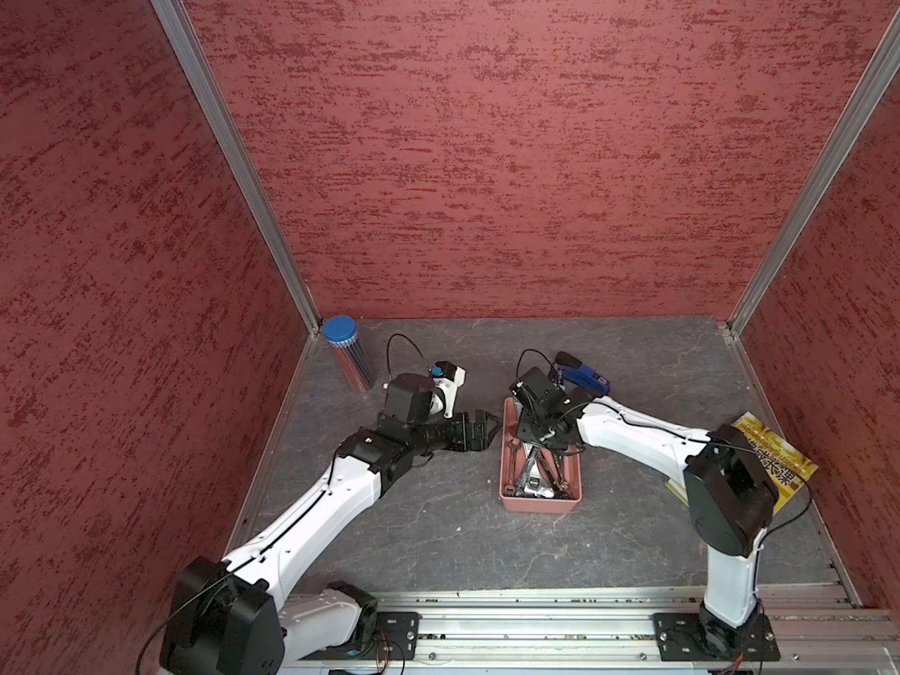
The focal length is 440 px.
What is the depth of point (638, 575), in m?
0.828
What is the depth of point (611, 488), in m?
0.935
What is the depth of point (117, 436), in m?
0.641
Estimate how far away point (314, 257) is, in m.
1.109
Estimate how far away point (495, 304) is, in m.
1.230
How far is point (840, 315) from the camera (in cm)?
89.8
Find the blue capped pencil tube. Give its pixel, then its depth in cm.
(340, 332), 93.7 cm
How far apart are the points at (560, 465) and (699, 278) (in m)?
0.625
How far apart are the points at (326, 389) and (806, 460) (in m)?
1.099
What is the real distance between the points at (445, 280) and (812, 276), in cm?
85.9
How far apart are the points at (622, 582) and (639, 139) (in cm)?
85.3
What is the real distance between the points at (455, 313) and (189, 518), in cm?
75.7
